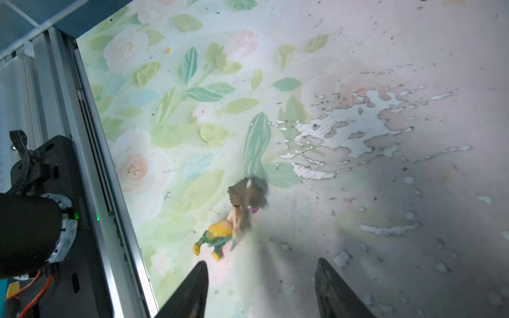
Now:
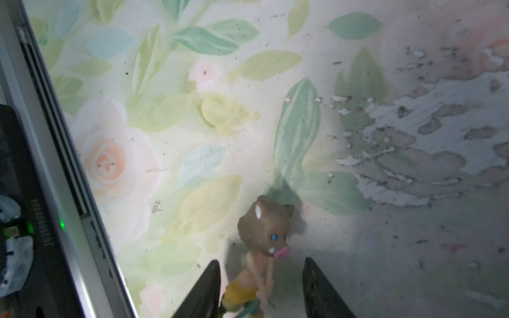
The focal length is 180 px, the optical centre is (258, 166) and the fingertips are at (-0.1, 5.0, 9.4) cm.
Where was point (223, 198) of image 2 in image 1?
[212, 185]
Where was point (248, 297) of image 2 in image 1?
[225, 234]
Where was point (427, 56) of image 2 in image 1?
[325, 98]
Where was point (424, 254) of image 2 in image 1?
[334, 206]
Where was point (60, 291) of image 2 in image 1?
[91, 261]
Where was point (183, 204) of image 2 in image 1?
[186, 191]
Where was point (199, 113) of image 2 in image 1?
[198, 135]
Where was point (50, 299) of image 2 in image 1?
[84, 266]
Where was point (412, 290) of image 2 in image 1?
[329, 229]
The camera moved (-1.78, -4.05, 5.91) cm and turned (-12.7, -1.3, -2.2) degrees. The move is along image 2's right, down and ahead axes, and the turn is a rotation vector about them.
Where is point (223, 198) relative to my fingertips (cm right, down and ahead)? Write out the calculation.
Match in image 1: (212, 185)
Lens distortion: small
With the camera's turn undone = (212, 185) rotated by (12.7, 1.3, 2.2) degrees = (216, 143)
Disparity in y = 143 - 198 = -55 px
Pixels from centre = 143 - 166 = -23 px
Depth = (focal length * move down - pixels from centre * move ahead) / disparity = (180 * (-4.05) - (-23) * 5.91) / (-55) = (-729 - (-135.93)) / (-55) = -593.07 / (-55) = 10.8 cm
Right of the camera = (x - centre x) * depth / focal length = (223 - 258) * 10.8 / 180 = -2.1 cm
Down from the camera = (y - centre y) * depth / focal length = (198 - 166) * 10.8 / 180 = 1.9 cm
Offset = (right, down, depth) - fingertips = (-2.1, 1.9, 10.8) - (-0.1, 5.0, 9.4) = (-2.0, -3.1, 1.4) cm
Between the fingers? no
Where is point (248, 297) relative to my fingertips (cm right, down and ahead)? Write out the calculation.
Match in image 1: (225, 234)
Lens distortion: small
With the camera's turn undone = (225, 234) rotated by (12.7, 1.3, 2.2) degrees = (229, 190)
Disparity in y = 190 - 297 = -107 px
Pixels from centre = 190 - 166 = 24 px
Depth = (focal length * move down - pixels from centre * move ahead) / disparity = (180 * (-4.05) - 24 * 5.91) / (-107) = (-729 - 141.84) / (-107) = -870.84 / (-107) = 8.1 cm
Right of the camera ≈ -0.5 cm
Down from the camera ≈ 5.6 cm
Offset = (right, down, depth) - fingertips = (-0.5, 5.6, 8.1) - (-0.1, 5.0, 9.4) = (-0.4, 0.6, -1.3) cm
Between the fingers? yes
